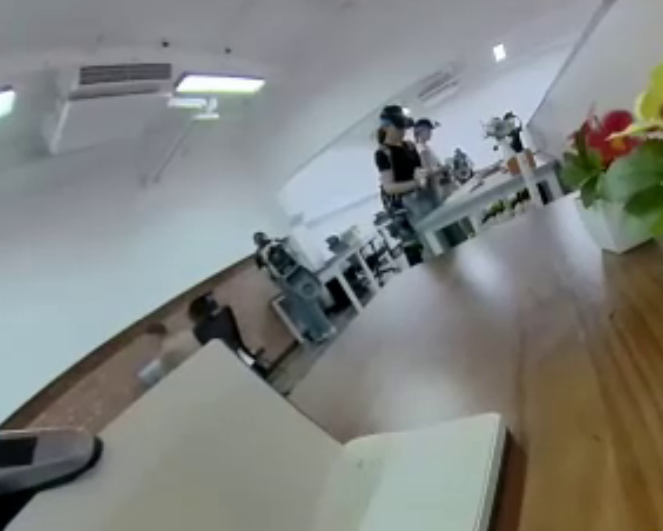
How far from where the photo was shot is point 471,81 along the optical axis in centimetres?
508.6

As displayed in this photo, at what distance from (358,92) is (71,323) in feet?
13.568

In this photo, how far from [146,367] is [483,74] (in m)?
5.752

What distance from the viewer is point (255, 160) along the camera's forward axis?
5548 mm

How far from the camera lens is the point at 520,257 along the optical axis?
0.503 m

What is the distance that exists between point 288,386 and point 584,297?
10.890 feet

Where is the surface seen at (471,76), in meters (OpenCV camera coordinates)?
(1.923, -2.917, 5.052)

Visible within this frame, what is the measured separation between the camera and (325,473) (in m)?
0.233

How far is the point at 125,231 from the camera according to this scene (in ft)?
12.169

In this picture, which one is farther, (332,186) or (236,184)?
(332,186)

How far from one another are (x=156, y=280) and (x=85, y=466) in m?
3.933

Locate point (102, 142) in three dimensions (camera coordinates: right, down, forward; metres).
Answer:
(-1.954, -1.153, 2.971)

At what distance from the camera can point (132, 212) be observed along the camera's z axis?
387.6 centimetres

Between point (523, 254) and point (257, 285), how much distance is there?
14.407 ft

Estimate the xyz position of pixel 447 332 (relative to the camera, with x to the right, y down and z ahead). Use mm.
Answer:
(136, 74, 394)

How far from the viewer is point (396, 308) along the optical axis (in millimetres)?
639

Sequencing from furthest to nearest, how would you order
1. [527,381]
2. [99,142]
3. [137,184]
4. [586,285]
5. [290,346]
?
[290,346] > [137,184] > [99,142] > [586,285] > [527,381]

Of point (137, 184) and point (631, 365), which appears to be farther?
point (137, 184)

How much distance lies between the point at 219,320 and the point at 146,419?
2625mm

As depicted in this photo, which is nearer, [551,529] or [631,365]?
[551,529]

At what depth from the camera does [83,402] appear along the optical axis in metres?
2.674

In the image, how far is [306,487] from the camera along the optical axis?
21.7cm

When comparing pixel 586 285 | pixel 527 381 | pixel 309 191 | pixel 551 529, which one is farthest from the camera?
pixel 309 191
